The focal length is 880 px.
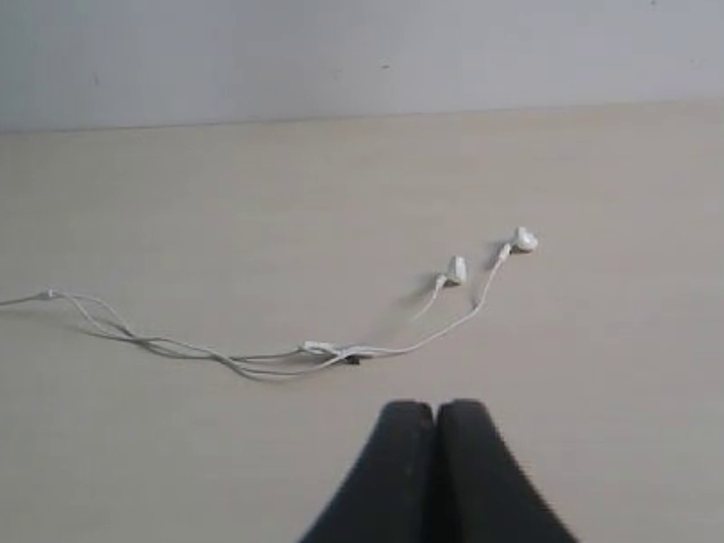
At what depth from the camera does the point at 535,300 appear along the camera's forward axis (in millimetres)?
508

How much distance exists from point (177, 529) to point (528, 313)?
21.7 cm

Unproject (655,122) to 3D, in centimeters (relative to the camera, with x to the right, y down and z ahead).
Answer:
(23.6, -12.0, 68.9)

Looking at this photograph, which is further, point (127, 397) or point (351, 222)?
point (351, 222)

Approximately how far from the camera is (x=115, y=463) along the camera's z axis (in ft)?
1.466

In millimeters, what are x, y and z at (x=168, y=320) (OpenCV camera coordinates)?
(-115, 29, 545)

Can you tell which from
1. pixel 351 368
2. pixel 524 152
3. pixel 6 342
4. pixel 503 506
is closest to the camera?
pixel 503 506

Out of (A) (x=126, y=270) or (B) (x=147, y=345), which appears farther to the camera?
(A) (x=126, y=270)

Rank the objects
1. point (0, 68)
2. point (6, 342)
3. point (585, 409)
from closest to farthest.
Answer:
point (585, 409)
point (6, 342)
point (0, 68)

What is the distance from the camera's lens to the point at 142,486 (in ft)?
1.414

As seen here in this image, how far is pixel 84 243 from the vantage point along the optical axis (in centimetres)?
64.2

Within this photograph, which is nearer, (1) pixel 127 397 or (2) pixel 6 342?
(1) pixel 127 397

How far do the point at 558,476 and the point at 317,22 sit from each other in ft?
1.526

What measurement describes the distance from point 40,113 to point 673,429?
633 mm

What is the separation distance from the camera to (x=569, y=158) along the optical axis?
2.146ft

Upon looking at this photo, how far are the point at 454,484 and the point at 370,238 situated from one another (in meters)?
0.501

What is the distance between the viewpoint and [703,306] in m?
0.480

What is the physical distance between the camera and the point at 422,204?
0.624 m

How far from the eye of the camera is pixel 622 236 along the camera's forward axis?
0.551 metres

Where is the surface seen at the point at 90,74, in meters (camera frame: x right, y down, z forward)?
(-0.236, -0.173, 0.785)

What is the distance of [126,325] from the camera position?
0.548m

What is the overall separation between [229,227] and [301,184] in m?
0.072

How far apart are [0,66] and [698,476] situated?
0.673 metres
